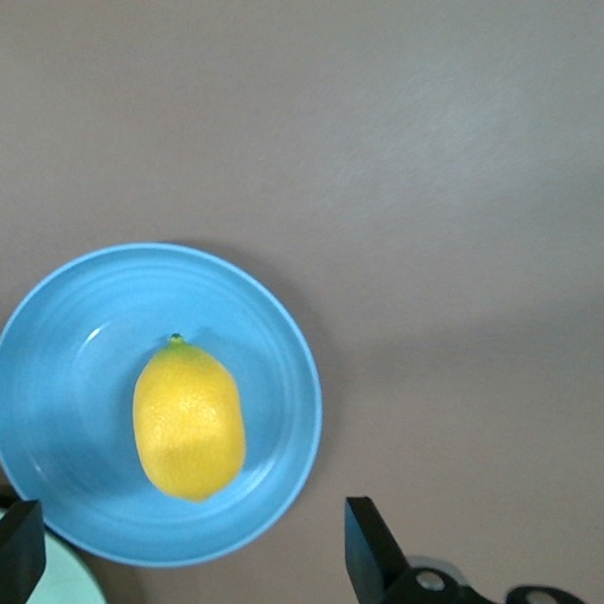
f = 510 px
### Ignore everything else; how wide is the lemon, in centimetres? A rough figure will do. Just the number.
6

